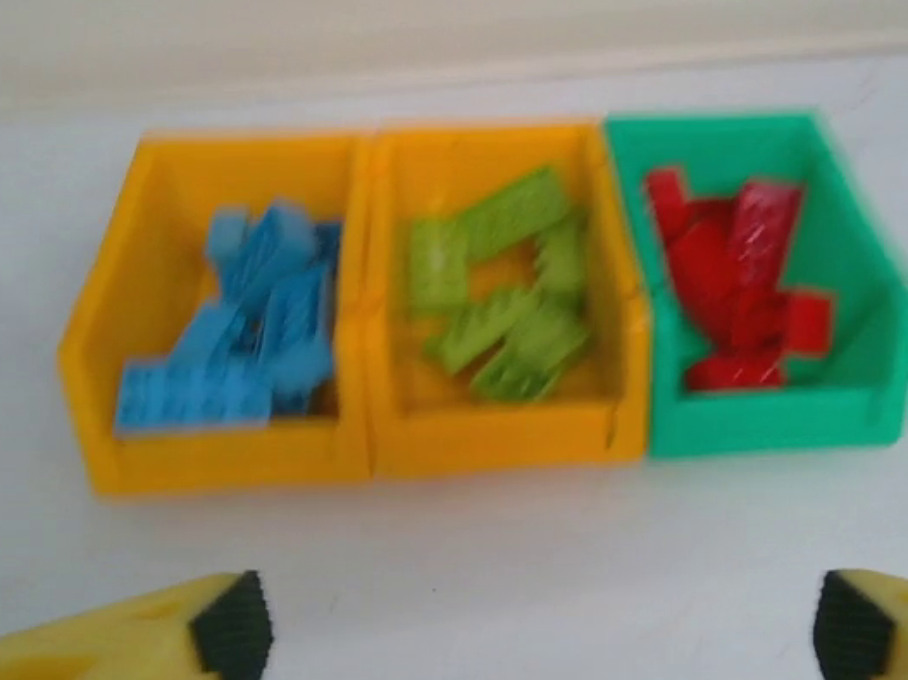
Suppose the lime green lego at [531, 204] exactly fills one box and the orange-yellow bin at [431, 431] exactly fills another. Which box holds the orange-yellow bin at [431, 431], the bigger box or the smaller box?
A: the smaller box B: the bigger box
B: the bigger box
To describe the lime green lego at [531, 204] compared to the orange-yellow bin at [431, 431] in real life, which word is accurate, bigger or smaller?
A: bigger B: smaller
B: smaller
